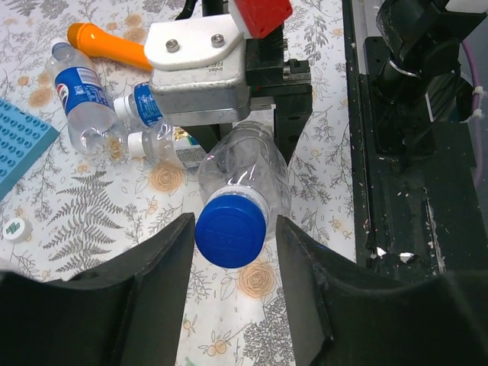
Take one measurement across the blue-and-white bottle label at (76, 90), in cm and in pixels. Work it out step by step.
True size ~ 5.6 cm
Endpoints: (59, 97), (100, 83)
Size in pixels = sqrt((100 - 59)**2 + (97 - 83)**2) = 43 px
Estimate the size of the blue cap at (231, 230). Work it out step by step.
True size ~ 3.1 cm
Endpoints: (217, 265), (244, 198)
Size in pixels = sqrt((244 - 217)**2 + (265 - 198)**2) = 72 px
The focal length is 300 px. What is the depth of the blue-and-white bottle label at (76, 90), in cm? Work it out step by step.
Distance from the camera = focal length * true size / size in pixels = 300 * 5.6 / 43 = 39.1 cm
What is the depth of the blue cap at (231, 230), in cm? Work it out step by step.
Distance from the camera = focal length * true size / size in pixels = 300 * 3.1 / 72 = 12.9 cm
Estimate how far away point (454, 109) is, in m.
0.40
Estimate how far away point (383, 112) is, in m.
0.40
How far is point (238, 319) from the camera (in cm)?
31.5
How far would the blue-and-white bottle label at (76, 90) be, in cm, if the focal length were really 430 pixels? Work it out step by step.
Distance from the camera = focal length * true size / size in pixels = 430 * 5.6 / 43 = 56.0 cm
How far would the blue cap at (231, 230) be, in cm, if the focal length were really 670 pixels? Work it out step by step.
Distance from the camera = focal length * true size / size in pixels = 670 * 3.1 / 72 = 28.8 cm
